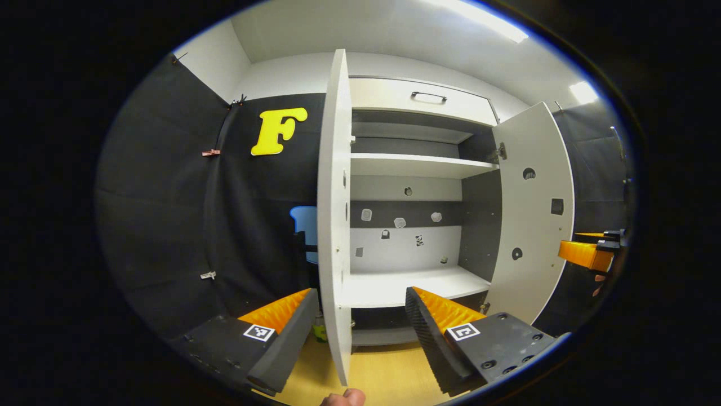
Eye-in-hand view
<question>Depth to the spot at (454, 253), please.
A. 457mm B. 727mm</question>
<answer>B.</answer>
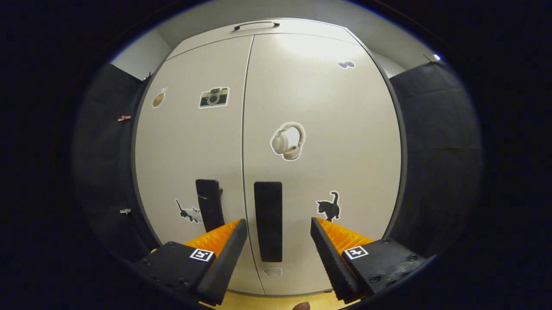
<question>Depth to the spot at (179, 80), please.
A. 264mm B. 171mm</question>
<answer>B.</answer>
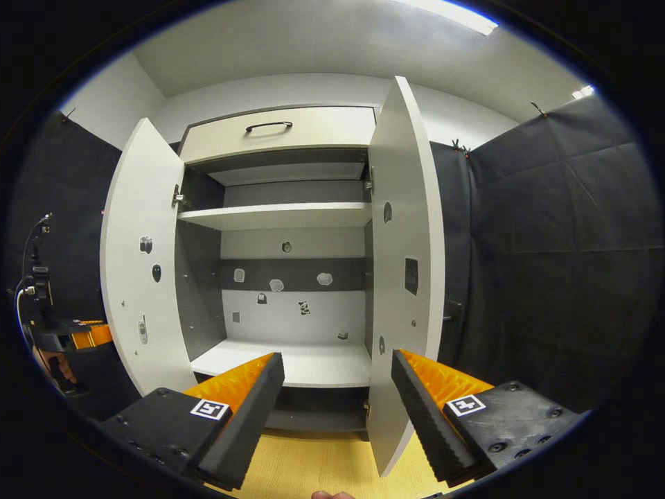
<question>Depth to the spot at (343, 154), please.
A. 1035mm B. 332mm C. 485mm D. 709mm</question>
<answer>C.</answer>
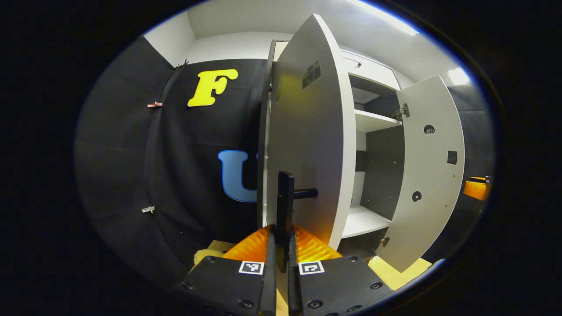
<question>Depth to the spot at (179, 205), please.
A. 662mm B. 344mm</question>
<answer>A.</answer>
